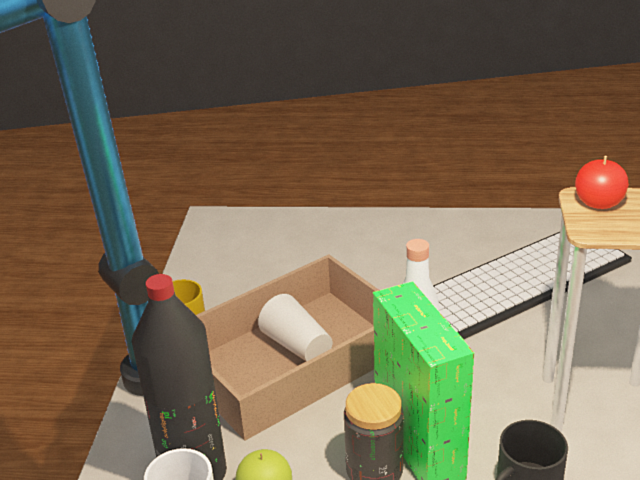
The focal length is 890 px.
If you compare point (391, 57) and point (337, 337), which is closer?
point (337, 337)

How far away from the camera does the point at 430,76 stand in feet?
12.001

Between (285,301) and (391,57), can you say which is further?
(391,57)

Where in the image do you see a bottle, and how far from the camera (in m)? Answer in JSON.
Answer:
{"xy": [177, 377], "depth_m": 1.033}

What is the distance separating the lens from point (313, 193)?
2.976 m

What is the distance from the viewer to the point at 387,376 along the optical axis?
1162 millimetres

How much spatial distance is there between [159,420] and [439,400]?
0.338m

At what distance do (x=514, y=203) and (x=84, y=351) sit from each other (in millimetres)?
1413

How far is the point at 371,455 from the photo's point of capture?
1096 mm

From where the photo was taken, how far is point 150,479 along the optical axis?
1056 mm

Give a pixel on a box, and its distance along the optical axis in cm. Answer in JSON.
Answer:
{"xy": [425, 380], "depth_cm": 103.6}

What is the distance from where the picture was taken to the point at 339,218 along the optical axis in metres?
1.693

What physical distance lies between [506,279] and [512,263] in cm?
4.9

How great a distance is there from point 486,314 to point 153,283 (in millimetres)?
602

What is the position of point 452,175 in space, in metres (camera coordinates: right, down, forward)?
(0.453, -0.221, 3.032)

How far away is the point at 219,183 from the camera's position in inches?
120.68

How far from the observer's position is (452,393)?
3.442ft

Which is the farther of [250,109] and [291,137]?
[250,109]

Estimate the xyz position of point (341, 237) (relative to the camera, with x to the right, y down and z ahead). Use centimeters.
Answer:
(4.0, -0.5, 163.7)
